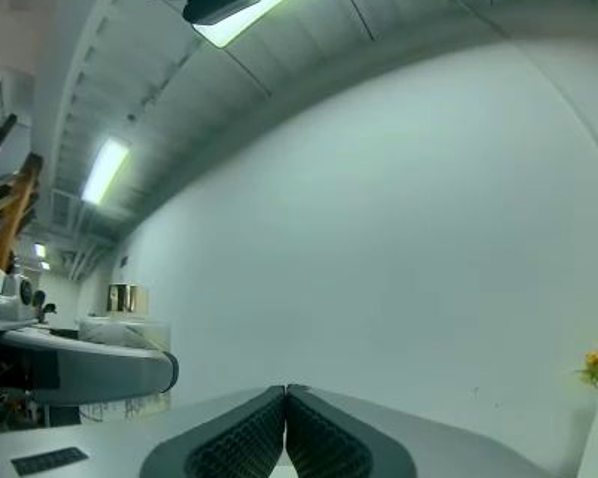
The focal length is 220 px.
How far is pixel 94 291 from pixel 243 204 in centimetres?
445.4

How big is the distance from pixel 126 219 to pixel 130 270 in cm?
83.2

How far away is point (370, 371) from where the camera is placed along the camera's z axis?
0.531m

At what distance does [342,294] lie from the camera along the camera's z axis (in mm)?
668

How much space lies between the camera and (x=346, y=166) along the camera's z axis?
84.3cm

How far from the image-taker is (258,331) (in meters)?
0.796

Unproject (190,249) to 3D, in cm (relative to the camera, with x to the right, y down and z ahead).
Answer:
(-68.4, 5.5, 132.8)

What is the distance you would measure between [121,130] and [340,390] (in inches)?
94.06

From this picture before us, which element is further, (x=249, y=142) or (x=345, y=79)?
(x=249, y=142)

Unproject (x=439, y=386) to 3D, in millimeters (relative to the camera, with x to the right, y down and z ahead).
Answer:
(345, 345, 426)

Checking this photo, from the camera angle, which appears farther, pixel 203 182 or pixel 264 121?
pixel 203 182

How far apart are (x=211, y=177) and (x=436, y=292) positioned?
1.488 meters

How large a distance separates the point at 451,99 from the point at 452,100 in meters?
0.010

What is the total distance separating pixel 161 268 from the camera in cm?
151.4

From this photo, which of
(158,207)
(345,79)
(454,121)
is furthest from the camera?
(158,207)

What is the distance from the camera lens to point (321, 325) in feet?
2.184

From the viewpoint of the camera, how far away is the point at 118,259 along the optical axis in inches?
101.58

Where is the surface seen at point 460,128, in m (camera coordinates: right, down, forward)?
(0.528, -0.376, 0.635)

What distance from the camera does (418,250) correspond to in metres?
0.588

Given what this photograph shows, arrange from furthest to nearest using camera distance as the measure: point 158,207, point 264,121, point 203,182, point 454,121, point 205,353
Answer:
1. point 158,207
2. point 203,182
3. point 264,121
4. point 205,353
5. point 454,121

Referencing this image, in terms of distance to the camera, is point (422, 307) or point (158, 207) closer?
point (422, 307)

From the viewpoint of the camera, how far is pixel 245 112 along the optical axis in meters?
1.595

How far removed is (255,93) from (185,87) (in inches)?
19.39
